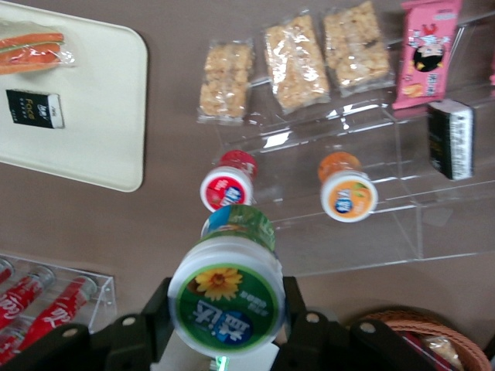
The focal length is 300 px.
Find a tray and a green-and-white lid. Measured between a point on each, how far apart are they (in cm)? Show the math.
Tray: at (92, 139), depth: about 50.6 cm
Green-and-white lid: at (227, 304), depth: about 12.9 cm
Offset in the image plane: about 29.2 cm
Depth offset = 50.6 - 12.9 = 37.7 cm
Straight-line distance = sqrt(offset in the image plane^2 + depth offset^2) = sqrt(29.2^2 + 37.7^2) = 47.7 cm
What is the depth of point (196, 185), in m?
0.515
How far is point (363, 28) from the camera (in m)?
0.359
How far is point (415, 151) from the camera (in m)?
0.437
